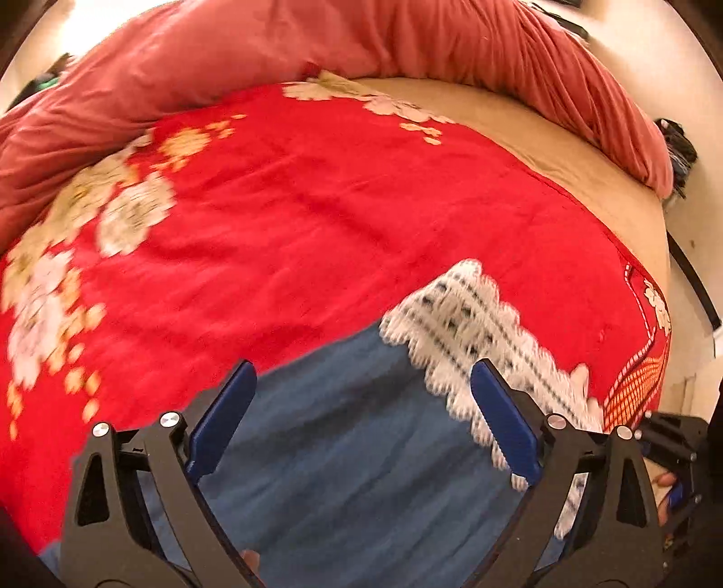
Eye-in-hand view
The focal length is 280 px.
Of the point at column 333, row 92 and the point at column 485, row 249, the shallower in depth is the point at column 485, row 249.
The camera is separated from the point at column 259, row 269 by 7.3 inches.
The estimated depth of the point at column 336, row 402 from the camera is 5.1 inches.
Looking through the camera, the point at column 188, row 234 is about 7.8 inches away.
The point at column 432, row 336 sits 5.7 inches from the camera.
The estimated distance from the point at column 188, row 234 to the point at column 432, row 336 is 8.0 inches.
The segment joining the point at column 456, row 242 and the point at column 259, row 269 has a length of 5.6 inches.
